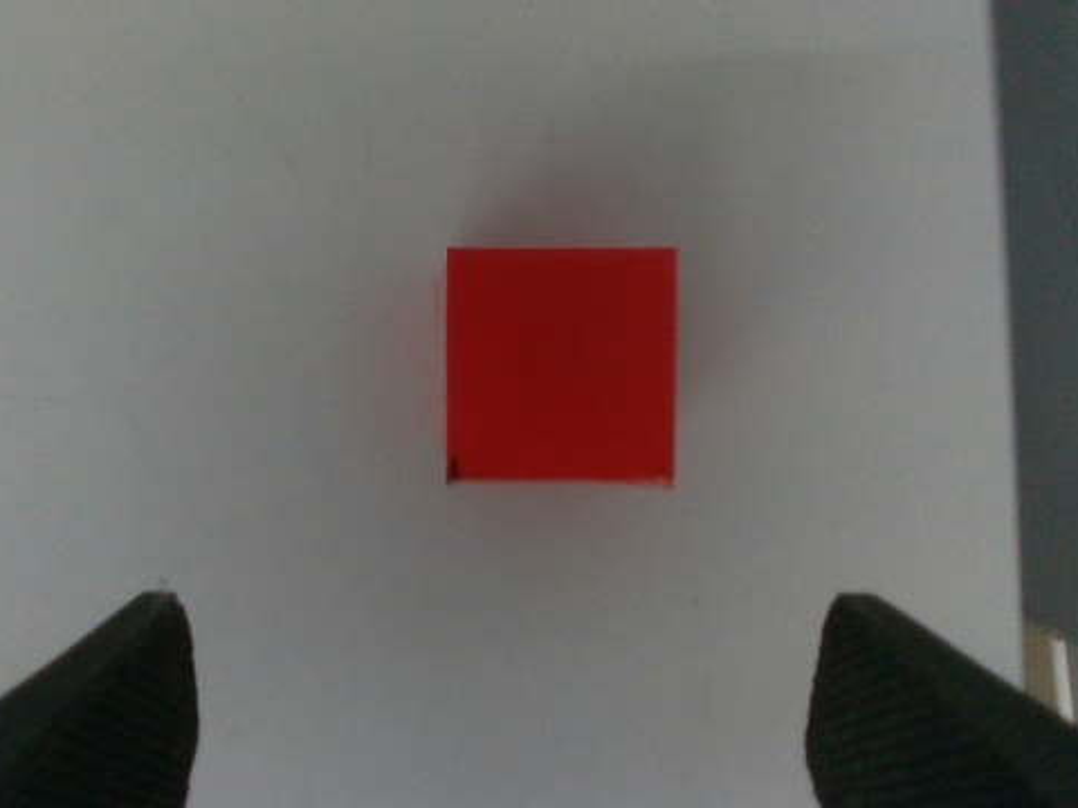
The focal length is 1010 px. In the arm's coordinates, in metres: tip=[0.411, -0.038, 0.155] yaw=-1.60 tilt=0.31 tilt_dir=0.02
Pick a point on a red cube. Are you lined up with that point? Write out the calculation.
Red cube: at (560, 313)
Going straight down, the gripper lands at: (482, 498)
Gap right in the picture ~ 0.016 m
Gap up in the picture ~ 0.045 m
Picture right, in the arm's axes = (cos(yaw), sin(yaw)) = (cos(-1.60), sin(-1.60)) = (-0.029, -1.000)
Picture up, in the arm's axes = (-sin(yaw), cos(yaw)) = (1.000, -0.029)
Move = gap right * picture right + gap up * picture up = 0.016 * (-0.029, -1.000) + 0.045 * (1.000, -0.029) = (0.045, -0.017) m
Target = tip + move = (0.411, -0.038) + (0.045, -0.017) = (0.456, -0.055) m
Length of the move = sqrt(0.045**2 + (-0.017)**2) = 0.048 m
Lined up (within 0.02 m)? 0.048 >= 0.02, so no
